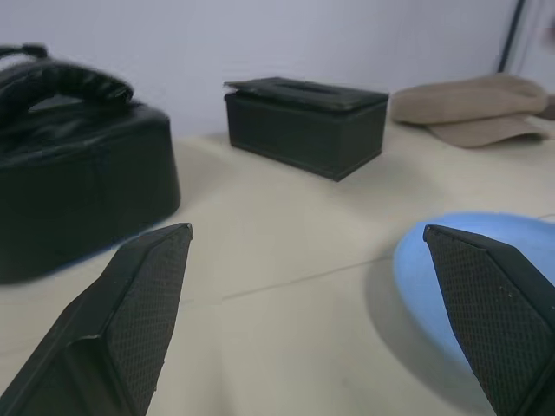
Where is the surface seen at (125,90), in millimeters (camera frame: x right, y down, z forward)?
(-153, -119, 342)

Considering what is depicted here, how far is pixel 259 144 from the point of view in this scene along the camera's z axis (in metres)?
0.490

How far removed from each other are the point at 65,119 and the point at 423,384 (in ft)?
1.123

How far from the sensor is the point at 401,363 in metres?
0.203

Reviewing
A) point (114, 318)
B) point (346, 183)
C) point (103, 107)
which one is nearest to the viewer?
point (114, 318)

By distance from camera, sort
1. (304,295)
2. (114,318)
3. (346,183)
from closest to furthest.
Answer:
(114,318), (304,295), (346,183)

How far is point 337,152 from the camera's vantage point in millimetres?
407

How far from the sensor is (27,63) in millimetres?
281

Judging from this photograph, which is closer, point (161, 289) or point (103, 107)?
point (161, 289)

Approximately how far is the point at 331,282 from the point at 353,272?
0.069 ft

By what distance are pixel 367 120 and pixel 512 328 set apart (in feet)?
1.299

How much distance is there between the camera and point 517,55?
2.655 feet

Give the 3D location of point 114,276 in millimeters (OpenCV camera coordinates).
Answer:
(-32, 13, 67)

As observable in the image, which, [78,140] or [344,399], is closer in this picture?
[344,399]

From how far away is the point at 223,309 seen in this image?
0.246 m

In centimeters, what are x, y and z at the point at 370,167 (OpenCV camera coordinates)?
(12.4, -5.5, 45.9)

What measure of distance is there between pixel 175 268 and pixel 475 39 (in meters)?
0.921

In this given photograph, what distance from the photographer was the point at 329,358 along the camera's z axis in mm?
208

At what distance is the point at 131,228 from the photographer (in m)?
0.331

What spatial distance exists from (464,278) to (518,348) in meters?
0.021

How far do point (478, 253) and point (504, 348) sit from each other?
0.065 feet

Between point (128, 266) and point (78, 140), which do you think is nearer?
point (128, 266)

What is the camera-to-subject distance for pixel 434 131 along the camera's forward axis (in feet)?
1.816
